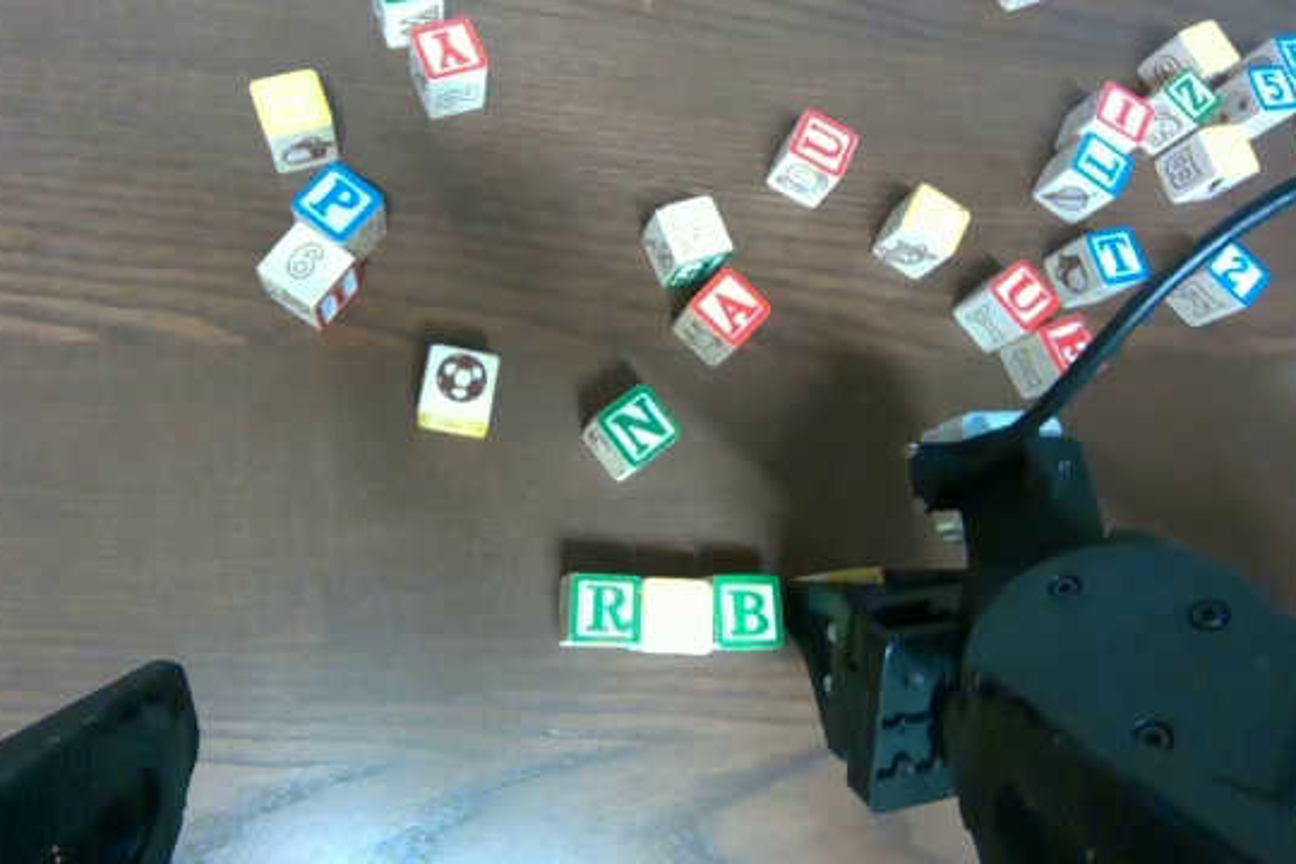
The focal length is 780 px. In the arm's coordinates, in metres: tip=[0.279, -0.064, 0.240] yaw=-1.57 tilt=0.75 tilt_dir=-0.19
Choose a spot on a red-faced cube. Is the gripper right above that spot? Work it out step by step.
Red-faced cube: at (728, 310)
Where the gripper would land: (456, 668)
Gap right in the picture ≈ 0.113 m
Gap up in the picture ≈ 0.158 m
Picture right, in the arm's axes = (cos(yaw), sin(yaw)) = (cos(-1.57), sin(-1.57)) = (0.001, -1.000)
Picture up, in the arm's axes = (-sin(yaw), cos(yaw)) = (1.000, 0.001)
Move = gap right · picture right + gap up · picture up = 0.113 · (0.001, -1.000) + 0.158 · (1.000, 0.001) = (0.158, -0.113) m
Target = tip + move = (0.279, -0.064) + (0.158, -0.113) = (0.437, -0.177) m
Length of the move = √(0.158² + (-0.113)²) = 0.194 m
Lined up (within 0.02 m)? 0.194 ≥ 0.02, so no
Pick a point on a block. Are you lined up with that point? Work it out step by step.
Block: at (289, 94)
Where the gripper would land: (456, 668)
Gap right in the picture ≈ -0.089 m
Gap up in the picture ≈ 0.245 m
Picture right, in the arm's axes = (cos(yaw), sin(yaw)) = (cos(-1.57), sin(-1.57)) = (0.001, -1.000)
Picture up, in the arm's axes = (-sin(yaw), cos(yaw)) = (1.000, 0.001)
Move = gap right · picture right + gap up · picture up = -0.089 · (0.001, -1.000) + 0.245 · (1.000, 0.001) = (0.245, 0.089) m
Target = tip + move = (0.279, -0.064) + (0.245, 0.089) = (0.524, 0.025) m
Length of the move = √(0.245² + 0.089²) = 0.261 m
Lined up (within 0.02 m)? 0.261 ≥ 0.02, so no
